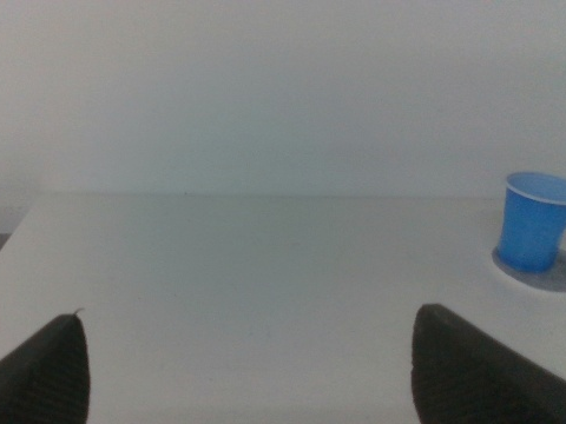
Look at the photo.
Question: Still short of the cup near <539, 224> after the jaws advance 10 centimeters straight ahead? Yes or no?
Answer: Yes.

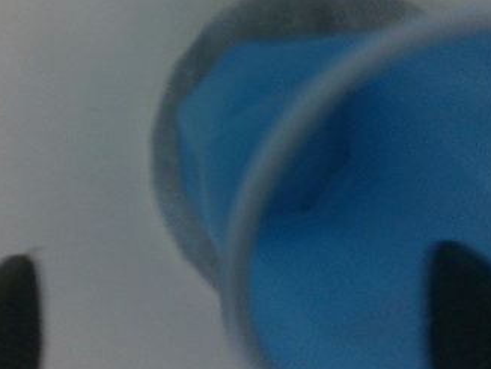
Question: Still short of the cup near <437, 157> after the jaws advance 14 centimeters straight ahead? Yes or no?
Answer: No.

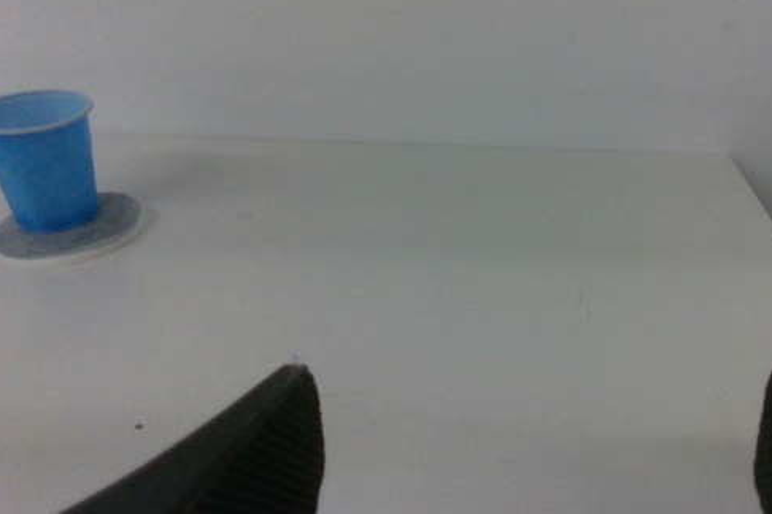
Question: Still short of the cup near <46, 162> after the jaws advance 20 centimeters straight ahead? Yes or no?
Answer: Yes.

